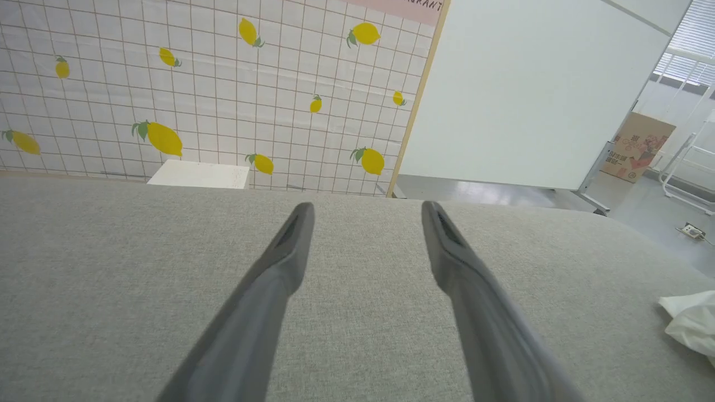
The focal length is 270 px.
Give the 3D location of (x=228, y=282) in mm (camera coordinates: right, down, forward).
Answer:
(-95, 69, 205)

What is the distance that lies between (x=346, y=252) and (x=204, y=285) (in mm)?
120

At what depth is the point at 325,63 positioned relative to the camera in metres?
0.692

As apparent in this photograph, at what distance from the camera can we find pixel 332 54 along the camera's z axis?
0.685m

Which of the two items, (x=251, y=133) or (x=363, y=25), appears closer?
(x=363, y=25)

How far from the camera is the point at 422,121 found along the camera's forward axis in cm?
100.6

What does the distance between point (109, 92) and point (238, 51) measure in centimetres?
32.2

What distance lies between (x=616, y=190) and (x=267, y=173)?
2235mm

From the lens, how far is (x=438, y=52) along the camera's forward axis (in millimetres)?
893

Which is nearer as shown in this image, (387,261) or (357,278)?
(357,278)

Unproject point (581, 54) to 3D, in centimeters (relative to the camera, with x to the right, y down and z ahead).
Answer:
(85.7, -51.7, 100.1)

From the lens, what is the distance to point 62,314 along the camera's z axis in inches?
6.31

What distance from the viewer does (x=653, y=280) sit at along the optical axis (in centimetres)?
32.9

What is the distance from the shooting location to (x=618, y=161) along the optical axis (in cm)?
199.7

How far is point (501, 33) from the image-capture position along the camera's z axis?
90.4 cm

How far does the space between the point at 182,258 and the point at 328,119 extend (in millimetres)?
609

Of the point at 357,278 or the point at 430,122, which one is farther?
the point at 430,122

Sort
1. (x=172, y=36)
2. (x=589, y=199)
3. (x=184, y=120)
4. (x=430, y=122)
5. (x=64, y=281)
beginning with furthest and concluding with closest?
(x=589, y=199)
(x=430, y=122)
(x=184, y=120)
(x=172, y=36)
(x=64, y=281)

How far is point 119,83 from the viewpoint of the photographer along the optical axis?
2.047 ft

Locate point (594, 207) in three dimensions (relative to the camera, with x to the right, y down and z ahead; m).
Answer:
(1.224, 0.085, 1.358)

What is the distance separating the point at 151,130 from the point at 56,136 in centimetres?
22.9

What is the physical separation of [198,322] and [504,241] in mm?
331

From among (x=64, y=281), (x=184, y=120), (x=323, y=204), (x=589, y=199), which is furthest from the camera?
(x=589, y=199)
